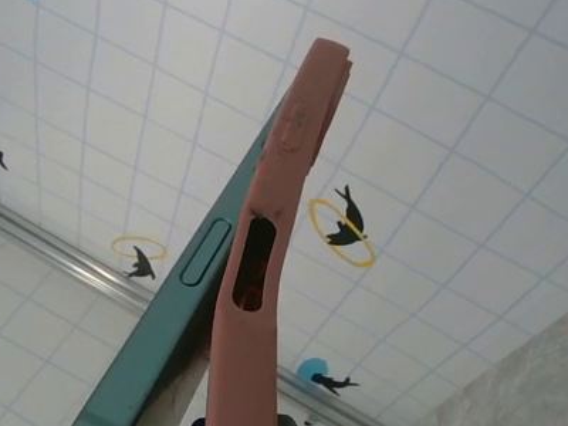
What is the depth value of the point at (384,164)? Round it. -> I'd say 59 cm.
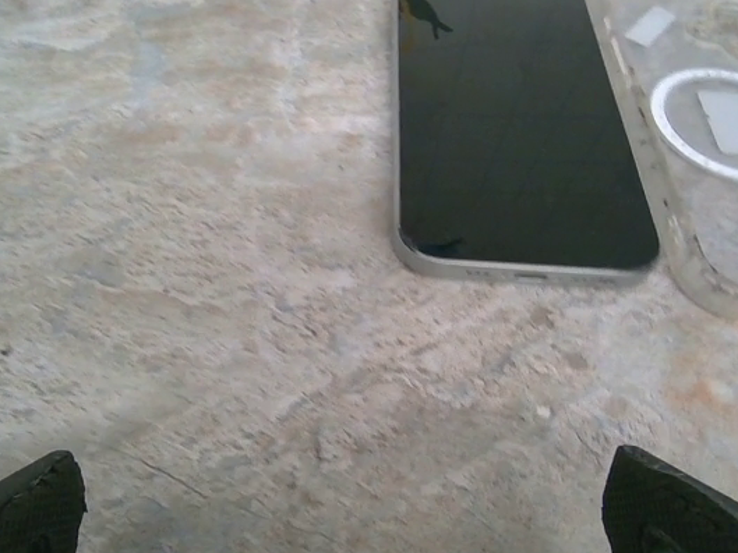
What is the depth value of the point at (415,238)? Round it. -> I'd say 14 cm.
